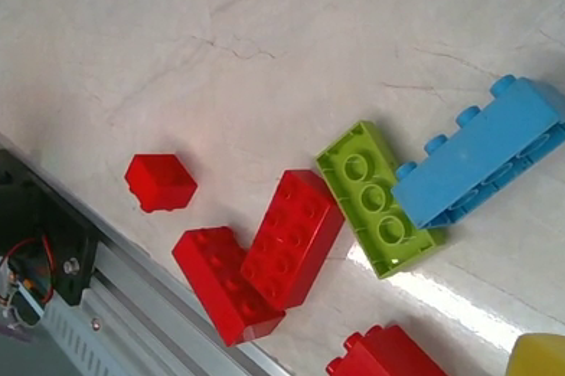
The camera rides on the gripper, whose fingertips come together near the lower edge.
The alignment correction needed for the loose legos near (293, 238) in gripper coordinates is 36 millimetres right and 83 millimetres down.
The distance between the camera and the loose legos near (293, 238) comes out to 270 millimetres.
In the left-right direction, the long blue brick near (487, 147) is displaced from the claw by 92 millimetres right.
